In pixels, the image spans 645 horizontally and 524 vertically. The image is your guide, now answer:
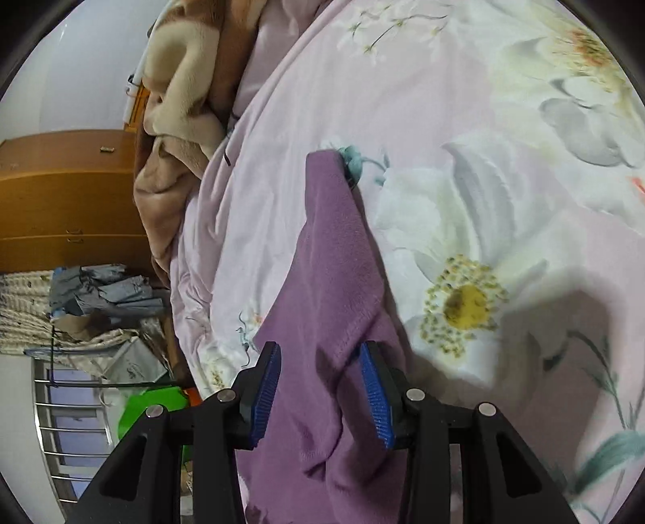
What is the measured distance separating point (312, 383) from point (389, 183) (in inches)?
4.81

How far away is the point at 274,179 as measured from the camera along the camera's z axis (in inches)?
8.22

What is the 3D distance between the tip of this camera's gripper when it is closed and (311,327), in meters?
0.021

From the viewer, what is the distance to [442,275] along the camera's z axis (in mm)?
99

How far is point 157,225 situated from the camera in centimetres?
41.1

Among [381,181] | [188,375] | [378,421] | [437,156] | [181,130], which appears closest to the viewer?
[378,421]

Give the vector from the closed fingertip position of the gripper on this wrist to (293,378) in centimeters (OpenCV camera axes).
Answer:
(-2.0, 3.2, 4.0)

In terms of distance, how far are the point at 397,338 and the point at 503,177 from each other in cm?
8.7

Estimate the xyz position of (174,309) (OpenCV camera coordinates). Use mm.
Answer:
(-318, 59, 483)

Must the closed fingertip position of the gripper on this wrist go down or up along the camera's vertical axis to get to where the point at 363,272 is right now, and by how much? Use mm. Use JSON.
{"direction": "up", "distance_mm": 42}

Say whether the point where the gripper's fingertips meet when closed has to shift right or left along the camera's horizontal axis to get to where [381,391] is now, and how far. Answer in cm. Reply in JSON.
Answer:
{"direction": "right", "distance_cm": 2.0}

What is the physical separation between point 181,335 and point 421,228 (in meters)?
0.484

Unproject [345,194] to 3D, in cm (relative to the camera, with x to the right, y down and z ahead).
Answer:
(1.4, -5.0, 13.6)

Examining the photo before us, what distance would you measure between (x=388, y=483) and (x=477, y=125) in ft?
0.590

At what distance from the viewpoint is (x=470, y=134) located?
0.271ft

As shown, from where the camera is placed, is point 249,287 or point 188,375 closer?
point 249,287

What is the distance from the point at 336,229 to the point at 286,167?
10.0 cm

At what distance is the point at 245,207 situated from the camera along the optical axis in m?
0.248

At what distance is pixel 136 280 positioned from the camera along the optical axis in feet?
3.448

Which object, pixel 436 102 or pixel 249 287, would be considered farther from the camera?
pixel 249 287

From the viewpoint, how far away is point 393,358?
4.27 inches

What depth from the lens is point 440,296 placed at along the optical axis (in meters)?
0.099

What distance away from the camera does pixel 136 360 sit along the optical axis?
94.6 cm

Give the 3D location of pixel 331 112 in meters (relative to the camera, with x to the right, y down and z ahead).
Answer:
(0.009, -0.123, 0.150)

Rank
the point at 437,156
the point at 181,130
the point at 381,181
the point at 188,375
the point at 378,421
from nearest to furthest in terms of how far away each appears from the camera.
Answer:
the point at 378,421 < the point at 437,156 < the point at 381,181 < the point at 181,130 < the point at 188,375

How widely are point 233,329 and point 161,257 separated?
310 millimetres

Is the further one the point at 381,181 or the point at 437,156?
the point at 381,181
